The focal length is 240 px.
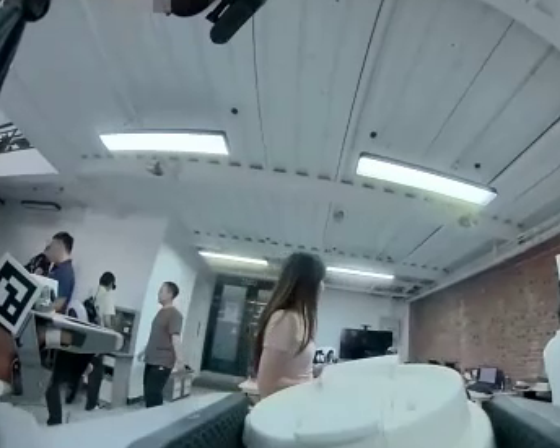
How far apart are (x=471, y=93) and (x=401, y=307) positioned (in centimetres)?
452.7

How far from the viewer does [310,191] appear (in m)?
2.823

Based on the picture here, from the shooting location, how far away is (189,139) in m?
1.993

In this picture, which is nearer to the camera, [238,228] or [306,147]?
[306,147]

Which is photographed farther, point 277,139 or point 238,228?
point 238,228

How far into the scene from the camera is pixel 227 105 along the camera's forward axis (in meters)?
2.160

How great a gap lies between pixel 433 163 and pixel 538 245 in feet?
5.671

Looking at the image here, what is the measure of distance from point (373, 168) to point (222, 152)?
3.875 feet

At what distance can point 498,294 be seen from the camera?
2.333m

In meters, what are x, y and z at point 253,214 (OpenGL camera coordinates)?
(-0.389, 0.142, -3.766)

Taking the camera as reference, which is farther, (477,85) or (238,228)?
(238,228)

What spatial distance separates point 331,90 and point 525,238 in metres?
2.869

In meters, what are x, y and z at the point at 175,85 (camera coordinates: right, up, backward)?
(-0.917, 1.146, -2.063)

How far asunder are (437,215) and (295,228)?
6.932ft

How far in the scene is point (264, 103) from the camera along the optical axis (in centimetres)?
205.8

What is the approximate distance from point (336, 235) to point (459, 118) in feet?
8.300

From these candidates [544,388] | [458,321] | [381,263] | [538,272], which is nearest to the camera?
[544,388]

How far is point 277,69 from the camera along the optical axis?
1.761m

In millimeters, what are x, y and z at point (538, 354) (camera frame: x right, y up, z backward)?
(2679, -1332, -1420)

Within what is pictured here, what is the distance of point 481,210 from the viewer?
231.5cm

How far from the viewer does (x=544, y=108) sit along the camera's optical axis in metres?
1.114

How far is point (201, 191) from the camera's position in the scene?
349.5cm

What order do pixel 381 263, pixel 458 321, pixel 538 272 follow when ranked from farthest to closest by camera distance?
pixel 381 263 → pixel 458 321 → pixel 538 272
